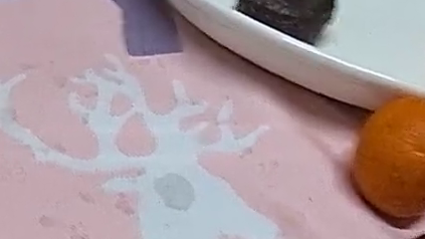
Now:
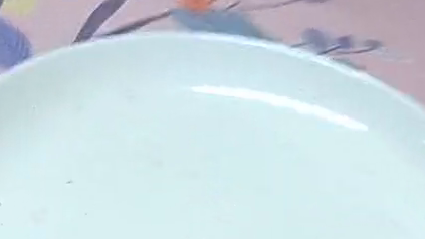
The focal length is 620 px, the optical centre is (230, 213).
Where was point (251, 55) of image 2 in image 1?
out of view
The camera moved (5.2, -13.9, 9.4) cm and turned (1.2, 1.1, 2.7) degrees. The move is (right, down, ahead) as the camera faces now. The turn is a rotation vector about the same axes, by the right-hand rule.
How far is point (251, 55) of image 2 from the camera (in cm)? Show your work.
Same point in image 1: out of view, so can't triangulate
Estimated depth ≈ 30.0 cm
